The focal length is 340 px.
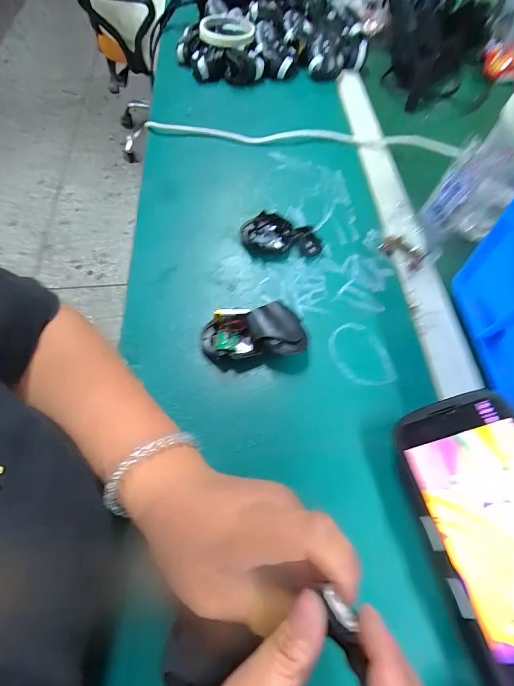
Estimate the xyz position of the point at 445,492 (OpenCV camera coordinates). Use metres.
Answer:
(0.134, 0.105, 0.243)

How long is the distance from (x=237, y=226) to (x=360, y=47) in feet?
1.48

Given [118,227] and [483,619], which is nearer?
[483,619]

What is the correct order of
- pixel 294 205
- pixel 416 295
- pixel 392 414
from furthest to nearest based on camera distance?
pixel 294 205 > pixel 416 295 > pixel 392 414

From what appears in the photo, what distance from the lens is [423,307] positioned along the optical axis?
1.160 ft

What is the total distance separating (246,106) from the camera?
0.57 metres

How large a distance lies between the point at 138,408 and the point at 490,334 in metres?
0.33

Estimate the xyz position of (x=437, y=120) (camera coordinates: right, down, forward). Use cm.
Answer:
(29.7, -36.6, 54.4)

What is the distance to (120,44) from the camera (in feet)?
3.54

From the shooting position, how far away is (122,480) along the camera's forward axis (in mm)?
217

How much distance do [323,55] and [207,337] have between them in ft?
1.81

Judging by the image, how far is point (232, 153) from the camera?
0.47 meters

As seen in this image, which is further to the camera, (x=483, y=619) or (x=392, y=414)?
(x=392, y=414)

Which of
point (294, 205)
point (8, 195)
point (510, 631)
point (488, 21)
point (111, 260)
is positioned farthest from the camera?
point (8, 195)

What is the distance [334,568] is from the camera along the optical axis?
0.487 ft

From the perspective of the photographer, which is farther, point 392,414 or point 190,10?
point 190,10

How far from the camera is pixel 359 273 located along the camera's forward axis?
1.219 feet

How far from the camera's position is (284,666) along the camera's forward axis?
14.8 centimetres

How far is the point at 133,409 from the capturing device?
0.843 feet

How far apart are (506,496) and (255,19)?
2.715ft

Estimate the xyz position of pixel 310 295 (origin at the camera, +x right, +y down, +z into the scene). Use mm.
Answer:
(57, -51, 359)

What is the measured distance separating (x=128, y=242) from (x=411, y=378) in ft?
4.42

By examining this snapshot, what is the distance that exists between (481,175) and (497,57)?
417mm
